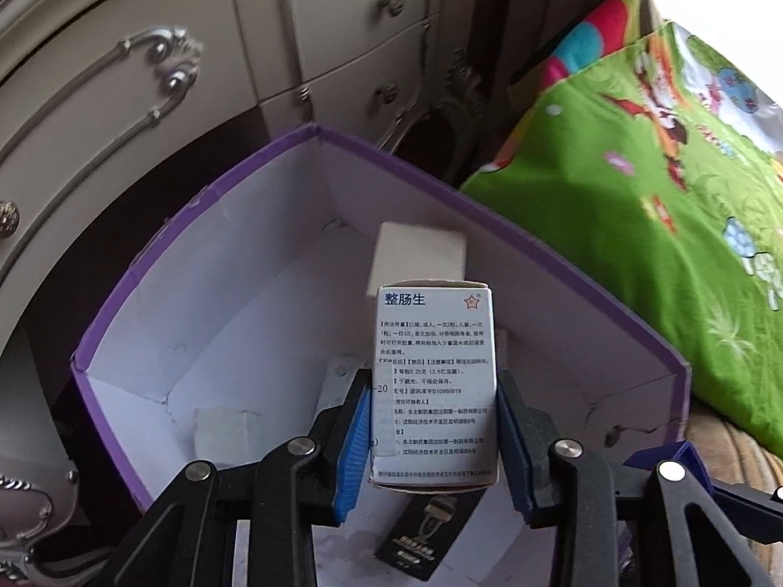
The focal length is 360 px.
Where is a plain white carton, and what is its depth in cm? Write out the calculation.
Location: (421, 255)
Edge pixels: (373, 258), (464, 270)
Size in pixels = √((464 − 373)² + (270 − 258)²) = 92 px
True size ≈ 5.2 cm
Depth = focal length × true size / size in pixels = 360 × 5.2 / 92 = 20.3 cm
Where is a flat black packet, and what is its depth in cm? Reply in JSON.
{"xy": [424, 538], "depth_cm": 18.2}
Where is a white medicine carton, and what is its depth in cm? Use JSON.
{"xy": [436, 384], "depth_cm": 11.0}
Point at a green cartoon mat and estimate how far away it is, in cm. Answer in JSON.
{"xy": [642, 209], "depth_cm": 19.0}
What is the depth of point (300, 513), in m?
0.059
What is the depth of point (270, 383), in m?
0.252
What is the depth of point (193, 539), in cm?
4.4
